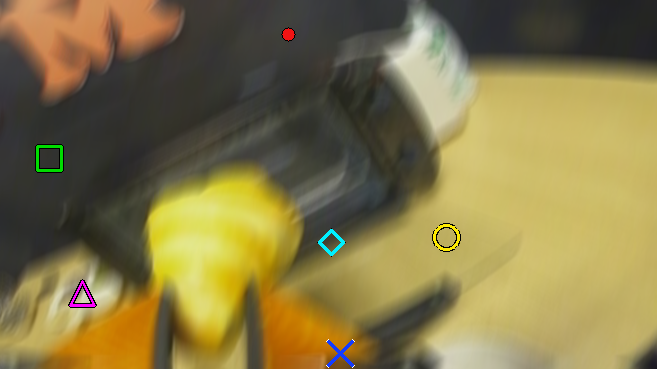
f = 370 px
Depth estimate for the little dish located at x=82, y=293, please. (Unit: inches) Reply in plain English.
The camera is separated from the little dish located at x=82, y=293 by 18.8 inches.

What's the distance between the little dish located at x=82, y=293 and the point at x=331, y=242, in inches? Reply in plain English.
The distance separating the little dish located at x=82, y=293 and the point at x=331, y=242 is roughly 16.5 inches.

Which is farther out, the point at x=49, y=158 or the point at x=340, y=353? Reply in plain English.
Of the pair the point at x=49, y=158 and the point at x=340, y=353, the one farther out is the point at x=49, y=158.

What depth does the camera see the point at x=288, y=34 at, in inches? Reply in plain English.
The distance from the camera to the point at x=288, y=34 comes out to 31.2 inches.

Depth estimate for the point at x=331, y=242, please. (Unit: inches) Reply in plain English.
The z-distance from the camera to the point at x=331, y=242 is 15.2 inches.

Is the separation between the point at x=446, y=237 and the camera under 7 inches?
nope

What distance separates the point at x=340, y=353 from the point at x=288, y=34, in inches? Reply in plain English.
The estimated distance from the point at x=288, y=34 to the point at x=340, y=353 is 32.7 inches.

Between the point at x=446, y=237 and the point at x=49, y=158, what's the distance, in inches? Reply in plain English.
Between the point at x=446, y=237 and the point at x=49, y=158, the distance is 31.4 inches.

